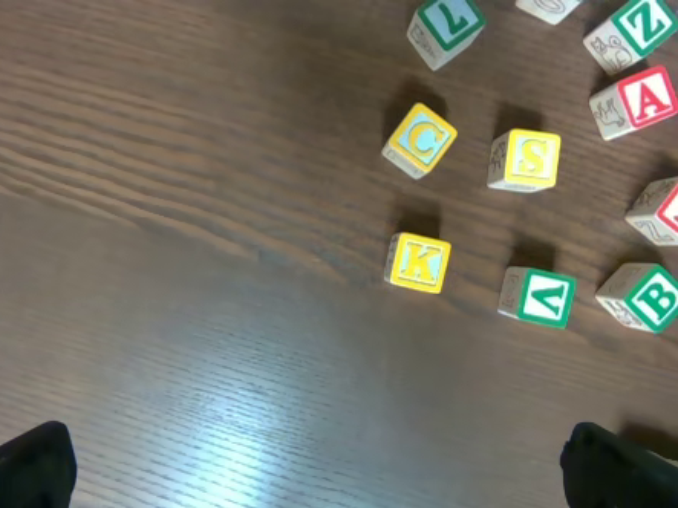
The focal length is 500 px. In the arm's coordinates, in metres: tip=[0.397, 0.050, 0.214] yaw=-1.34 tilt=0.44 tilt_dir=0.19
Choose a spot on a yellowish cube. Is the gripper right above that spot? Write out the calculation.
Yellowish cube: pixel (418, 259)
Where the gripper would land: (305, 322)
Error right in the image ≈ 0.064 m
Error up in the image ≈ 0.040 m
Image right, in the arm's axes = (cos(yaw), sin(yaw)) = (cos(-1.34), sin(-1.34)) = (0.229, -0.973)
Image up, in the arm's axes = (-sin(yaw), cos(yaw)) = (0.973, 0.229)
Move = error right × image right + error up × image up = 0.064 × (0.229, -0.973) + 0.040 × (0.973, 0.229) = (0.054, -0.053) m
Goal = tip + move = (0.397, 0.050) + (0.054, -0.053) = (0.451, -0.003) m
Length of the move = √(0.054² + (-0.053)²) = 0.076 m
Lined up (within 0.02 m)? 0.076 ≥ 0.02, so no
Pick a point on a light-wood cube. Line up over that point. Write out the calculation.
Light-wood cube: pixel (675, 208)
Where the gripper would land: (305, 322)
Error right in the image ≈ 0.212 m
Error up in the image ≈ 0.071 m
Image right, in the arm's axes = (cos(yaw), sin(yaw)) = (cos(-1.34), sin(-1.34)) = (0.229, -0.973)
Image up, in the arm's axes = (-sin(yaw), cos(yaw)) = (0.973, 0.229)
Move = error right × image right + error up × image up = 0.212 × (0.229, -0.973) + 0.071 × (0.973, 0.229) = (0.118, -0.190) m
Goal = tip + move = (0.397, 0.050) + (0.118, -0.190) = (0.515, -0.140) m
Length of the move = √(0.118² + (-0.190)²) = 0.224 m
Lined up already (within 0.02 m)? 0.224 ≥ 0.02, so no
